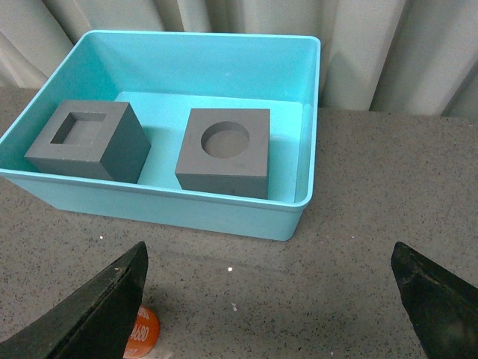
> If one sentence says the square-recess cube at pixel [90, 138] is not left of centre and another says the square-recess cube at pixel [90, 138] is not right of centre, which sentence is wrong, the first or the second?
the first
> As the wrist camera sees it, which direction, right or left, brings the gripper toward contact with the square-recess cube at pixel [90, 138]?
left
